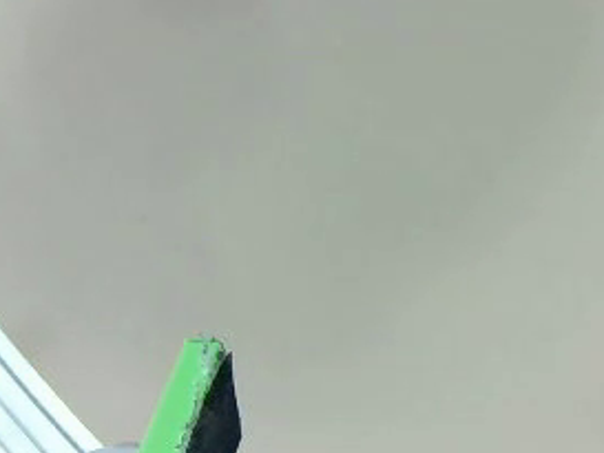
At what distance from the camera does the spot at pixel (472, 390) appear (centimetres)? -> It's about 42.3 centimetres away.
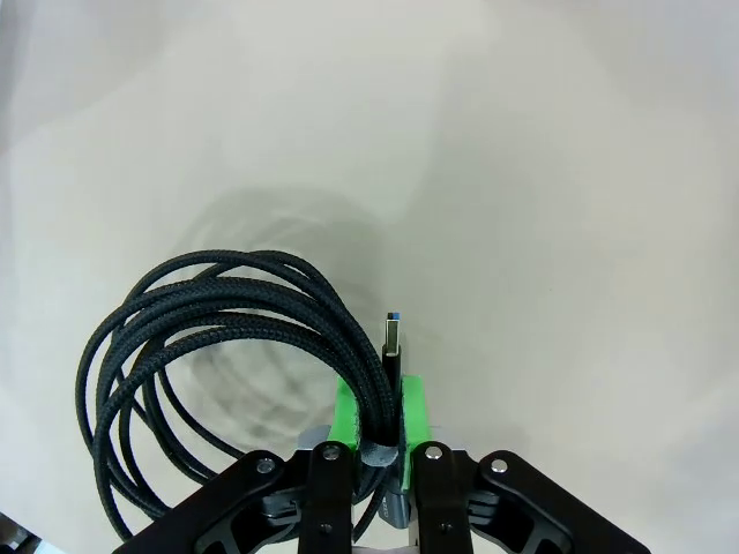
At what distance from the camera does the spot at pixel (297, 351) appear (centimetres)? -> It's about 18.0 centimetres away.
